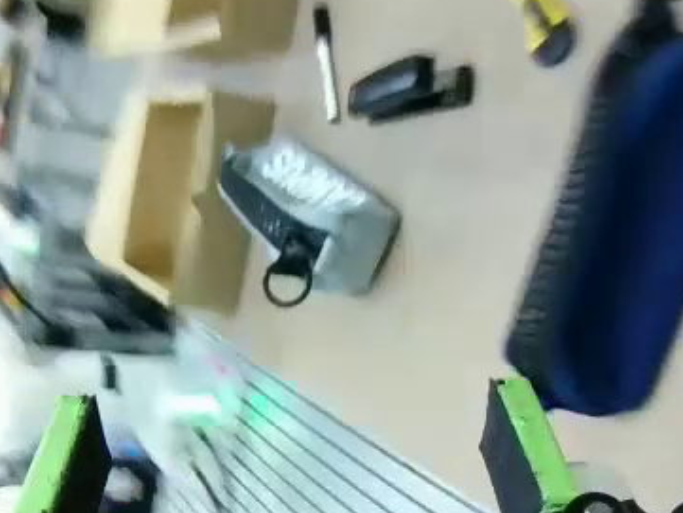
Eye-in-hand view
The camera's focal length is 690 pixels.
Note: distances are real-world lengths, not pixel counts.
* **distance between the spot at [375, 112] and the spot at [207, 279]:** 28.8 centimetres.
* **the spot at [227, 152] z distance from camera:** 68.9 centimetres.
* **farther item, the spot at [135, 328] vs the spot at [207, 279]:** The spot at [135, 328].
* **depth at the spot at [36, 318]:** 233.7 centimetres.
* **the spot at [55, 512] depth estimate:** 10.0 centimetres.
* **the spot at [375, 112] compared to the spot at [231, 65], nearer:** The spot at [375, 112].
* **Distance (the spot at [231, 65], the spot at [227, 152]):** 21.2 centimetres.
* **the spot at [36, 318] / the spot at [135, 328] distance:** 49.4 centimetres.
